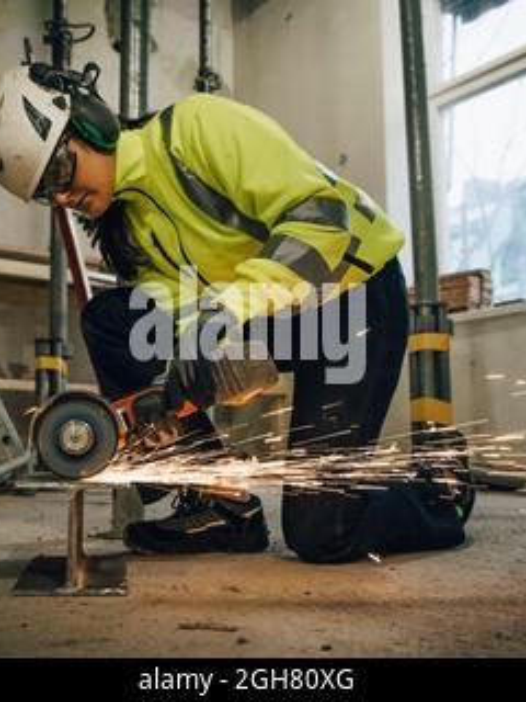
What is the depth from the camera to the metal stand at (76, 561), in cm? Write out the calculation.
Edge pixels: (12, 588), (128, 588)
Actual size parallel to the image plane ≈ 23.1 cm
Apparent size = 128 − 12 = 116 px
Focal length ≈ 690 px
Depth = focal length × actual size / apparent size = 690 × 23.1 / 116 = 137.4 cm
